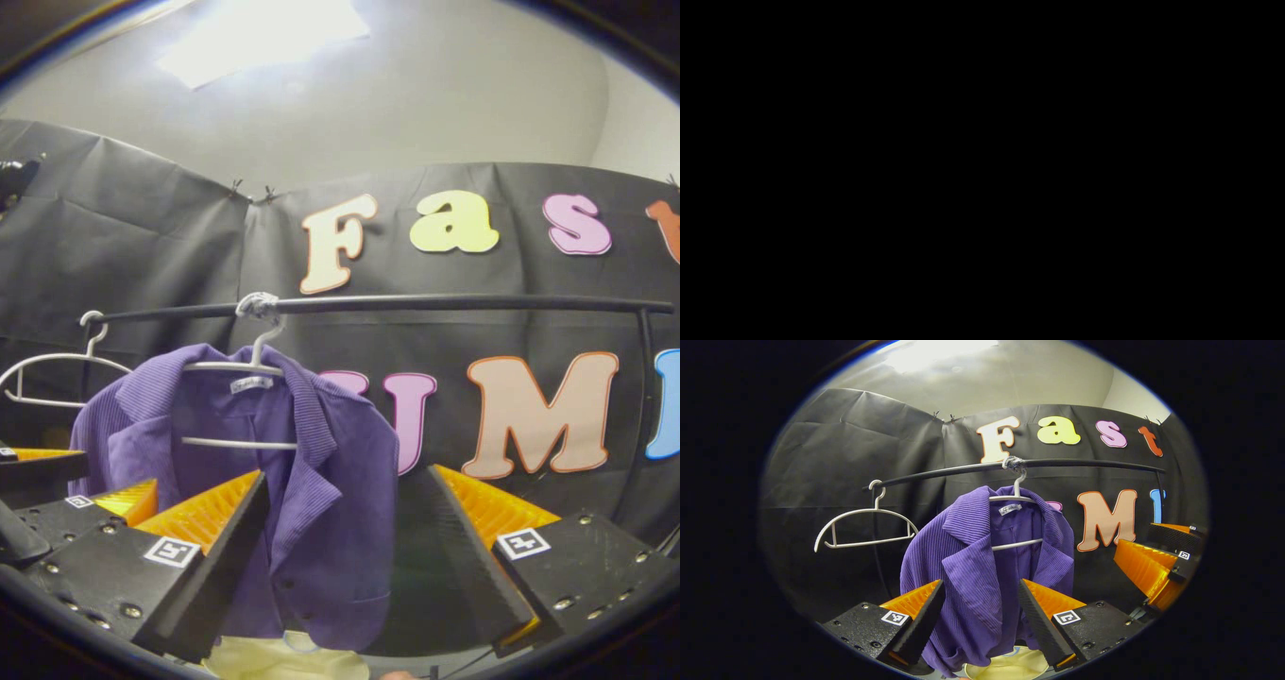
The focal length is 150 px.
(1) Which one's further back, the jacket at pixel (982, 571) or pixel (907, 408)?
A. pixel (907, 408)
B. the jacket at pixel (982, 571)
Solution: A.
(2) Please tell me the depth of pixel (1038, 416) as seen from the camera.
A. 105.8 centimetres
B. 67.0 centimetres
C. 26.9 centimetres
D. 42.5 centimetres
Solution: B.
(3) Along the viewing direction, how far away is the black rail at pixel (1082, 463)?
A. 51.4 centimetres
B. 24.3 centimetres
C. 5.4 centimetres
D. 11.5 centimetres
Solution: B.
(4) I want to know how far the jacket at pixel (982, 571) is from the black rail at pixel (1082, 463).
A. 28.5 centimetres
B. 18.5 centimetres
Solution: A.
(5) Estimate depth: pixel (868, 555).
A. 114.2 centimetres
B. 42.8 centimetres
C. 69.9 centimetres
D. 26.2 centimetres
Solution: B.
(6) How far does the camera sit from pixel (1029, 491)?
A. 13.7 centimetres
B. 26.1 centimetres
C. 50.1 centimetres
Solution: B.
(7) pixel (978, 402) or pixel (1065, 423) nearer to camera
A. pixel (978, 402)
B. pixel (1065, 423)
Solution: B.
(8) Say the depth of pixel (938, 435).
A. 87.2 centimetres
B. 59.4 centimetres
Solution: A.
